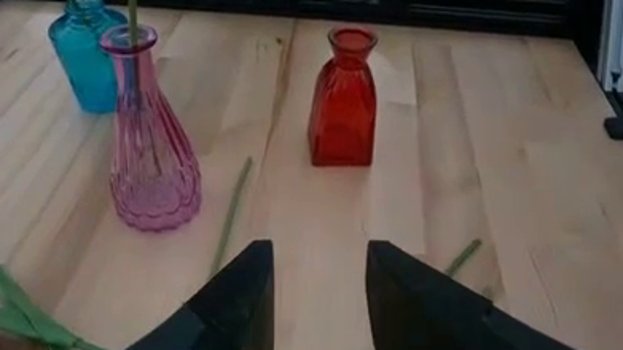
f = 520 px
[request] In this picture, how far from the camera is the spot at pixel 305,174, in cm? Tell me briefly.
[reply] The spot at pixel 305,174 sits about 43.8 centimetres away.
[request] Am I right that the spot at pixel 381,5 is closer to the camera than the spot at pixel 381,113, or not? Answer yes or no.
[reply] No.
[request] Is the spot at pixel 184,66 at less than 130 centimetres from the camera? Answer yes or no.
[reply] Yes.
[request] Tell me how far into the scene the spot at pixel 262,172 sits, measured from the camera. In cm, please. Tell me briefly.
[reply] Maybe 43.7 centimetres.
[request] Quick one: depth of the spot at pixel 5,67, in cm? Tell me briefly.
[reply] Roughly 53.2 centimetres.
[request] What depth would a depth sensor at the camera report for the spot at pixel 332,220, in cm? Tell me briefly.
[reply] About 40.2 centimetres.
